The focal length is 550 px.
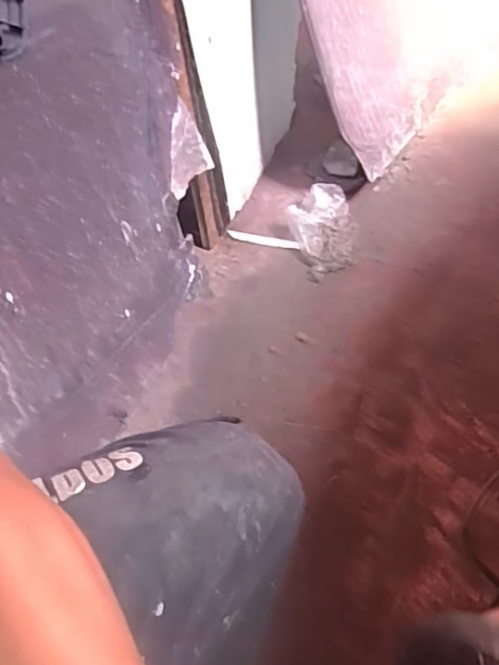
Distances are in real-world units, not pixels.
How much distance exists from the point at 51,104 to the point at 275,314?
1.565 ft

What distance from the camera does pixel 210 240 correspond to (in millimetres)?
1005

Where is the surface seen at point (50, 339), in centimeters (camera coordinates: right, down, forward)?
(-21.6, 0.8, 60.0)

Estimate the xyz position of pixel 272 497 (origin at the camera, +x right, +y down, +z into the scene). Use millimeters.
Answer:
(16, 117, 392)

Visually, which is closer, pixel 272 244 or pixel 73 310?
pixel 73 310

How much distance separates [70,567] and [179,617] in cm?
8.9

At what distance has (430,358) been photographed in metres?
0.851

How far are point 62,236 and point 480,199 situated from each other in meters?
0.835

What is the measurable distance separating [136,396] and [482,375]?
20.46 inches

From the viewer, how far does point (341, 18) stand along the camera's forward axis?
39.15 inches

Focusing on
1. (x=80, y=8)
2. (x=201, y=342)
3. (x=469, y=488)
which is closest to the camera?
(x=80, y=8)

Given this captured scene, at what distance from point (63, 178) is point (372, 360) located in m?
0.515

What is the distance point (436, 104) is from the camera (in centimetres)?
126.5

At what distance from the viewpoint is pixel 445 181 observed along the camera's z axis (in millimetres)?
1125

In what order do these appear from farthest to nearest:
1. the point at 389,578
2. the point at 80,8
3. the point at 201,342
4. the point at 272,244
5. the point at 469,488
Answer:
the point at 272,244, the point at 201,342, the point at 469,488, the point at 389,578, the point at 80,8

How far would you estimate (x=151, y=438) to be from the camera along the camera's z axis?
42.6 centimetres

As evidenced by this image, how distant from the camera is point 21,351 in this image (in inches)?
23.05

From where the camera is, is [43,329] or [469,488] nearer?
[43,329]

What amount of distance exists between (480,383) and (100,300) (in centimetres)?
55.8

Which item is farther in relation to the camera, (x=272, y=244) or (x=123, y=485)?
(x=272, y=244)

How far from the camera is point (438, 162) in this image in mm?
1164

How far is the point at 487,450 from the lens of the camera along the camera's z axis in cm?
74.9

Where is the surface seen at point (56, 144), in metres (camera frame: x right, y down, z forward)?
(-0.199, -0.193, 0.568)
